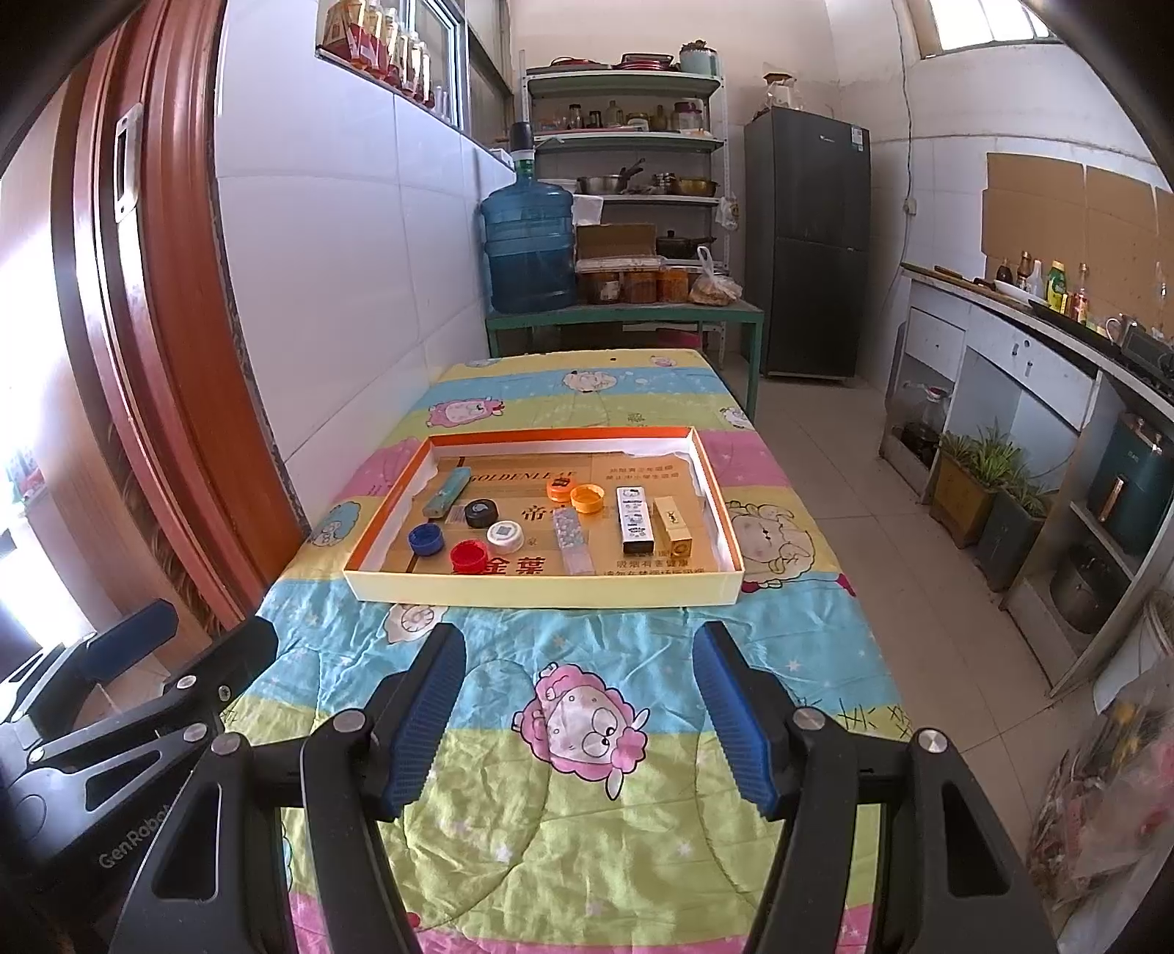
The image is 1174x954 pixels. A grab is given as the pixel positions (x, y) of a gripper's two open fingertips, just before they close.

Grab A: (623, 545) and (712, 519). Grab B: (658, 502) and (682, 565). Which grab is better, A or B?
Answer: B

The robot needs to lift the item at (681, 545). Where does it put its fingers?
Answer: [[652, 553], [703, 547]]

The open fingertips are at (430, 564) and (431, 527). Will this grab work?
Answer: Yes

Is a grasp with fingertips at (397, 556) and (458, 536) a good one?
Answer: Yes

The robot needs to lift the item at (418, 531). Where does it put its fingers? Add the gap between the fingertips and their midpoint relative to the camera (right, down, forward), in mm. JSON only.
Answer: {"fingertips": [[401, 555], [455, 536]], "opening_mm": 52, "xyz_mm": [-136, 29, 379]}

